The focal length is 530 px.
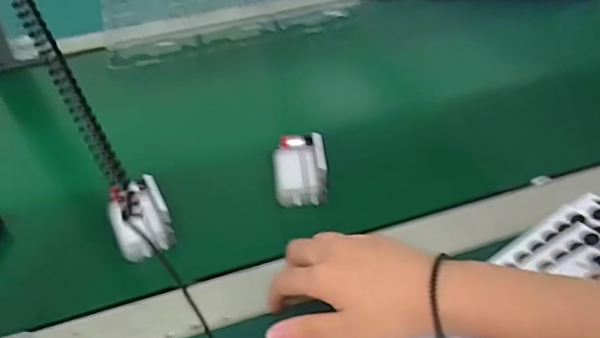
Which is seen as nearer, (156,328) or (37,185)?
(156,328)

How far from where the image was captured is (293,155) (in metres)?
0.490

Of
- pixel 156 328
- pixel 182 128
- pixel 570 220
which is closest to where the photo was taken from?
pixel 156 328

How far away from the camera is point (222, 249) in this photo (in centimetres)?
64.4

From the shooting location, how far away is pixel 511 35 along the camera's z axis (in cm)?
72.5

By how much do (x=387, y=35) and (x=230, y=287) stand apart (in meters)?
0.471

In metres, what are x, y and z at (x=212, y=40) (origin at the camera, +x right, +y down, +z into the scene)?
(-0.112, -0.165, 0.679)

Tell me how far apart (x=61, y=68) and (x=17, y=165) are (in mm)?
590

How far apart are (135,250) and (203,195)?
0.229m

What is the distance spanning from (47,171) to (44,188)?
0.025 meters

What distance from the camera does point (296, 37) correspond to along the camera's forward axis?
708 mm

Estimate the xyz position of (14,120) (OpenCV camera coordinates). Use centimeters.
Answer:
(-38.4, -6.5, 71.3)

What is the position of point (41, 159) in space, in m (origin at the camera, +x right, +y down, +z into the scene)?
(-0.365, -0.013, 0.747)

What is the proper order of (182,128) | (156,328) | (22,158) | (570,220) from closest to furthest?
(156,328)
(570,220)
(182,128)
(22,158)

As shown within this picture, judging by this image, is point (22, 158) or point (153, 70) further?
point (22, 158)

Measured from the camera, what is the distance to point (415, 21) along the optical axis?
74.3 cm

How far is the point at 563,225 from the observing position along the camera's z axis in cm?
43.0

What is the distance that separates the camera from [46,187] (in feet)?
2.474

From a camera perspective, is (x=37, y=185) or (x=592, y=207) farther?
(x=37, y=185)

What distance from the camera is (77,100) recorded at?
0.210 meters

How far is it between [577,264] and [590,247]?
0.026 meters

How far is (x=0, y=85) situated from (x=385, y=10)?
526mm

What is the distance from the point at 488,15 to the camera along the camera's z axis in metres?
0.742
